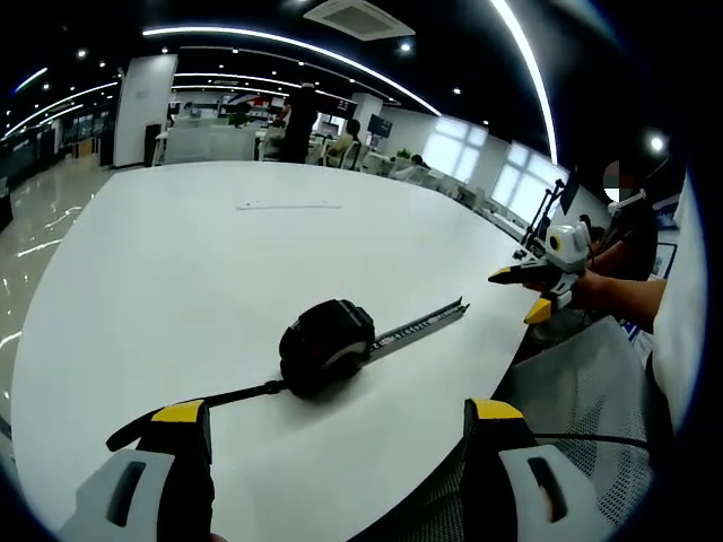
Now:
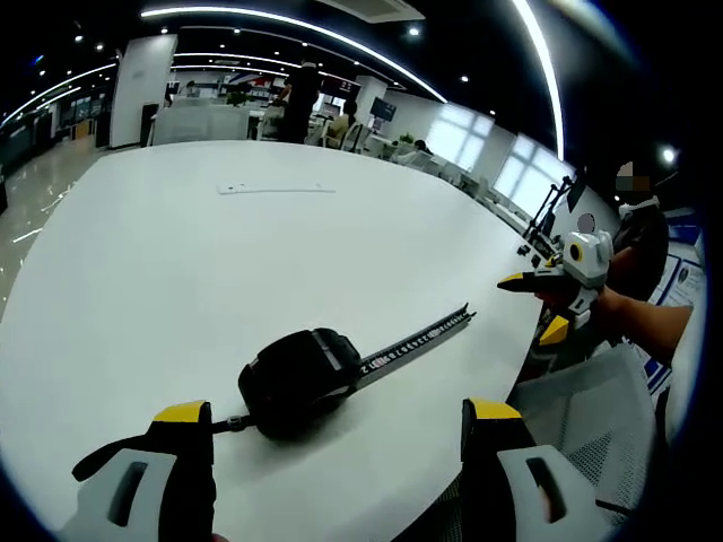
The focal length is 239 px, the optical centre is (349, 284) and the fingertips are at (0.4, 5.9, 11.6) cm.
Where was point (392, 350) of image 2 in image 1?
[397, 332]
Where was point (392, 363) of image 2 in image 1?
[398, 341]
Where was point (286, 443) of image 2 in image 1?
[314, 402]
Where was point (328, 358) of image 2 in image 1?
[352, 317]
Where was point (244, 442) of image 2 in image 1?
[278, 402]
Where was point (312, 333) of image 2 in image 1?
[338, 302]
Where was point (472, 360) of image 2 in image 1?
[468, 343]
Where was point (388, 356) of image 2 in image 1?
[394, 336]
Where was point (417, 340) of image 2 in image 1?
[418, 325]
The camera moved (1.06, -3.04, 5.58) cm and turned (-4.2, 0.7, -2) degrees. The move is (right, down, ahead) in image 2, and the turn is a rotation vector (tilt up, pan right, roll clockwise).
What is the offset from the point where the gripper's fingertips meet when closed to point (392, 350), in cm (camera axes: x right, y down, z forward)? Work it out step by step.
Match in image 1: (397, 332)
Lens distortion: small
Corrected for the turn = (397, 332) rotated by (4.2, -0.7, 2) degrees = (392, 315)
Disparity in y = 315 − 350 = -35 px
Pixels from centre = 315 − 284 = 31 px
Depth = (focal length × move down − pixels from centre × move ahead) / disparity = (239 × (-3.04) − 31 × 5.58) / (-35) = (-726.56 − 172.98) / (-35) = -899.54 / (-35) = 25.7 cm
Right of the camera ≈ 4.9 cm
Down from the camera ≈ 7.4 cm
Offset = (right, down, depth) − fingertips = (4.9, 7.4, 25.7) − (0.4, 5.9, 11.6) = (4.5, 1.5, 14.1) cm
If I closed now, would that point be between the fingertips? no
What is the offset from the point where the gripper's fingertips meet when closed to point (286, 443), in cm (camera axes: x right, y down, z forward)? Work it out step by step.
Match in image 1: (314, 402)
Lens distortion: too large to triangulate
Estimated depth ≈ 15.2 cm
Right of the camera ≈ -4.9 cm
Down from the camera ≈ 12.4 cm
Offset = (right, down, depth) − fingertips = (-4.9, 12.4, 15.2) − (0.4, 5.9, 11.6) = (-5.3, 6.5, 3.6) cm
If I closed now, would that point be between the fingertips? no
